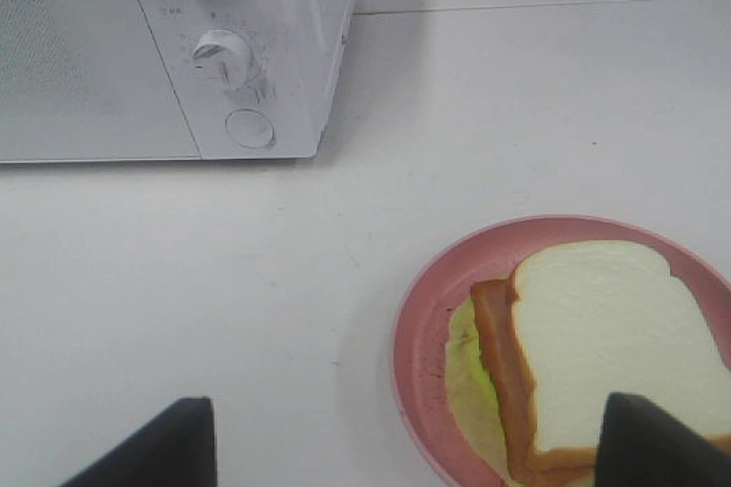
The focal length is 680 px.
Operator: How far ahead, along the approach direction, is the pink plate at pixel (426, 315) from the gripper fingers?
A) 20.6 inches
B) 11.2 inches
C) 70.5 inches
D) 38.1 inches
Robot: B
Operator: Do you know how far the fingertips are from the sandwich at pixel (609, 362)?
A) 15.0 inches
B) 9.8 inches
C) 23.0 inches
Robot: B
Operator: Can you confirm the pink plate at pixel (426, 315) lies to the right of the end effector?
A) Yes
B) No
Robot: A
